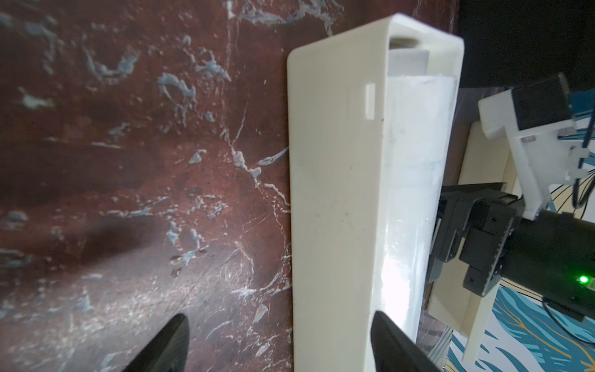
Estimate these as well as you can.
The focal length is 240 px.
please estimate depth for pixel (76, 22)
about 3.1 inches
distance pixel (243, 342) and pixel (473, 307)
about 15.5 inches
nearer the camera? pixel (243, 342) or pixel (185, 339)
pixel (185, 339)
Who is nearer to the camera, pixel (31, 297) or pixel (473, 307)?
pixel (31, 297)
